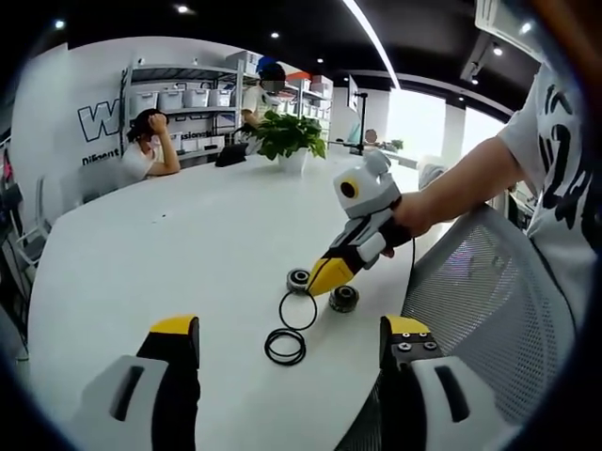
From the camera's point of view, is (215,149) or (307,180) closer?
(307,180)

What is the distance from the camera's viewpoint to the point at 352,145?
195.3cm

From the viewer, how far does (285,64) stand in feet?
10.402

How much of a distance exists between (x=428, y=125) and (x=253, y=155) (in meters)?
4.896

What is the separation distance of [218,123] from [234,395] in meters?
3.181

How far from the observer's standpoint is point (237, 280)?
0.298 m

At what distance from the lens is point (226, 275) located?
0.997 ft

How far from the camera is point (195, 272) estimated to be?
30.3cm

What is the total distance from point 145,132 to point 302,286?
1.103m

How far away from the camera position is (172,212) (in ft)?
1.626

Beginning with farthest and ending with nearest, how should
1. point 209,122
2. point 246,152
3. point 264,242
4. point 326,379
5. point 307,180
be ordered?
point 209,122
point 246,152
point 307,180
point 264,242
point 326,379

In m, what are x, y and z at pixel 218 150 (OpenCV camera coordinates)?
(-1.001, -0.989, 2.219)

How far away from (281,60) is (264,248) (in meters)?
4.426

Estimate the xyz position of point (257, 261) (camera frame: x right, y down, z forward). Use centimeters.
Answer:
(-7.3, 5.6, 34.2)

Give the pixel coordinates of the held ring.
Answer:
(298, 311)

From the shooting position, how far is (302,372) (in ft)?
0.580

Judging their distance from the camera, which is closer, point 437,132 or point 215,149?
point 215,149

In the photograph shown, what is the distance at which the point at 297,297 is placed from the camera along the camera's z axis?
0.277 metres
